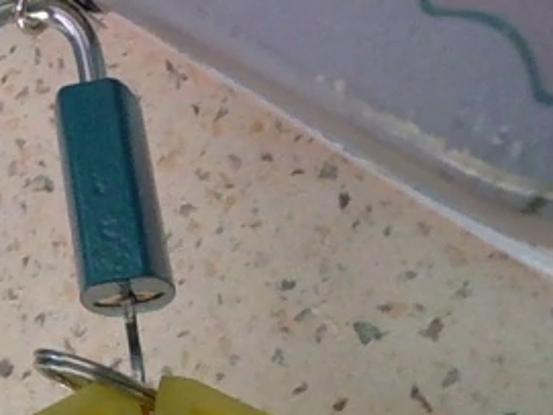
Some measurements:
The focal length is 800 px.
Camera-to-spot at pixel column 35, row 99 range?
6.4 inches from the camera.

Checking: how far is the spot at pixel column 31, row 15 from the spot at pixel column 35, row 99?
About 2.3 inches apart.

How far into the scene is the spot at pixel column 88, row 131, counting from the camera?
3.6 inches.

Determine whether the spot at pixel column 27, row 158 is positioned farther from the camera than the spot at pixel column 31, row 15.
yes

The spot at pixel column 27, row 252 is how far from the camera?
Looks like 6.2 inches.

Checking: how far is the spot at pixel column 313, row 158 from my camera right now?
About 5.5 inches.

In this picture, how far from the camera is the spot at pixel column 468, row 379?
Somewhere near 4.9 inches.

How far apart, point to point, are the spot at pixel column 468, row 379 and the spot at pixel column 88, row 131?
Estimated: 2.7 inches.

